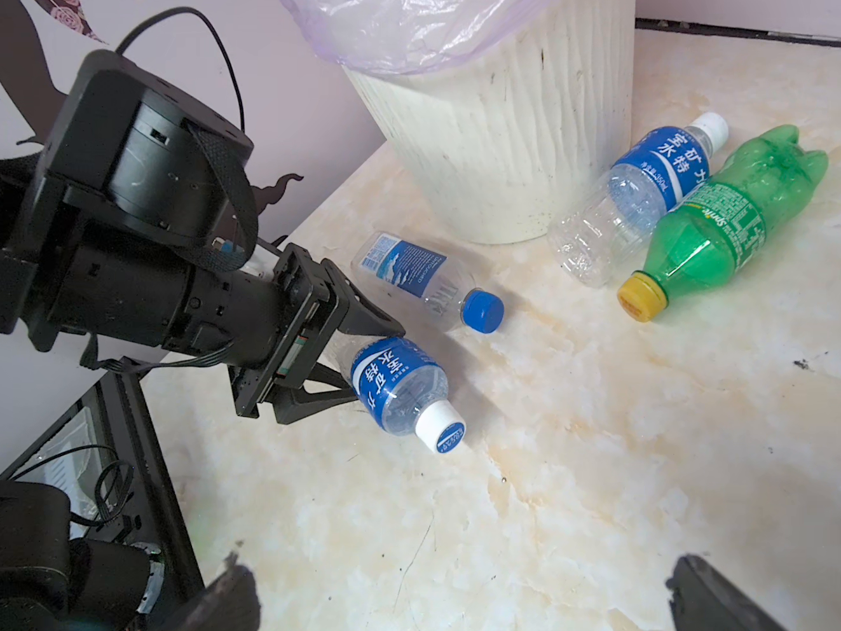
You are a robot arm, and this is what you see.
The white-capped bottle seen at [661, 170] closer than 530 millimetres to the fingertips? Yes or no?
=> yes
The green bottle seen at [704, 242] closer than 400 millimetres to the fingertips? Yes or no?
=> yes
